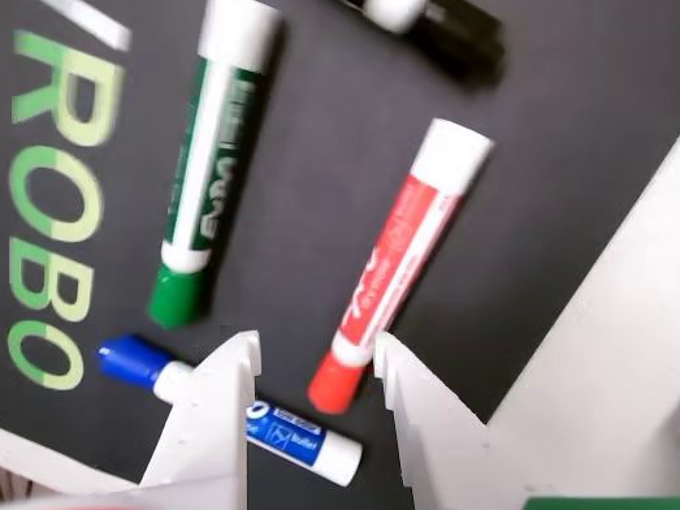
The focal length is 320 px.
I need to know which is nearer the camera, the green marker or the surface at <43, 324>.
The green marker
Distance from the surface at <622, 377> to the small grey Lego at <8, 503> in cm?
I can't see the small grey Lego here.
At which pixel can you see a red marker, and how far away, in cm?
<399, 264>, 12.1 centimetres
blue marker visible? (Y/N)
Y
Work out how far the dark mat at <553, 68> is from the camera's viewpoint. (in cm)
10.5 centimetres
